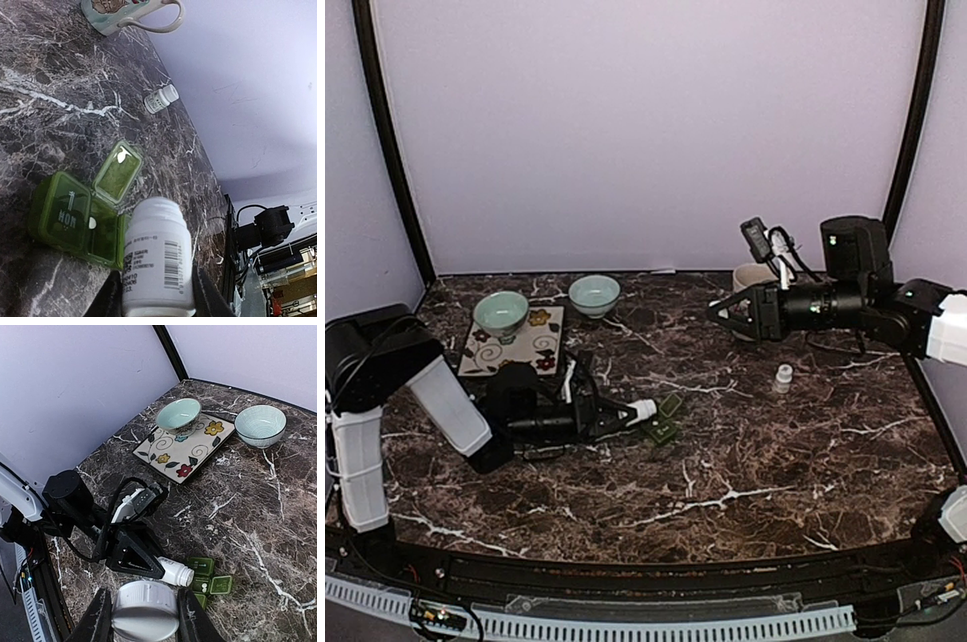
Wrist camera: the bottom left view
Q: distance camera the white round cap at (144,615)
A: Around 8 centimeters
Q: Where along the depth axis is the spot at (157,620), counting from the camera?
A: Around 8 centimeters
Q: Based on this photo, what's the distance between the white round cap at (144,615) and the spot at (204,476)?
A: Around 41 centimeters
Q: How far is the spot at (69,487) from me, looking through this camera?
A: Around 32 centimeters
